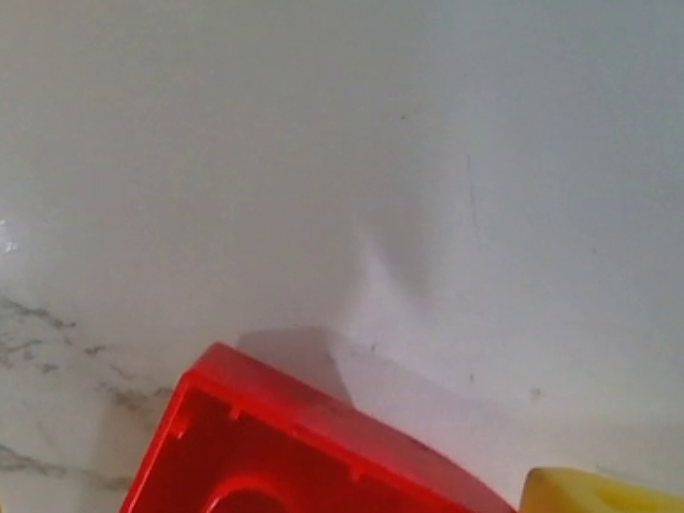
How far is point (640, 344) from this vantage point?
0.348 ft

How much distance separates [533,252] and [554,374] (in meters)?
0.018

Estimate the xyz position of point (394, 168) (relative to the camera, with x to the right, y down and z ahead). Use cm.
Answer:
(0.7, -1.3, 10.4)

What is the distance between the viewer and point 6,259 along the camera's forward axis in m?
0.106

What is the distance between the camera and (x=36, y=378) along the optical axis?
0.354 feet

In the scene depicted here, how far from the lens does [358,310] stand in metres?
0.106

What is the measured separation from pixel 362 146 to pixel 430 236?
0.016 metres

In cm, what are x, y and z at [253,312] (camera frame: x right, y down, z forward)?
(-1.4, 0.8, 10.6)

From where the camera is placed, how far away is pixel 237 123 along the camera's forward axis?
104mm

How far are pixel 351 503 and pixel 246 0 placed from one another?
7.1 cm

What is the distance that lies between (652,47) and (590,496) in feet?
0.201

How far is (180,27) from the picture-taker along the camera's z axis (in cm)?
10.3

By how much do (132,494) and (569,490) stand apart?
5.2 cm

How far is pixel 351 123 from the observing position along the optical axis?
0.104 m

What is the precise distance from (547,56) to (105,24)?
6.5cm

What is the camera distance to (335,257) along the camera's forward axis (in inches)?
4.15

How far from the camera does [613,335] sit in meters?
0.106

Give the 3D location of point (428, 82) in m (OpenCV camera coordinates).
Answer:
(0.012, -0.025, 0.103)
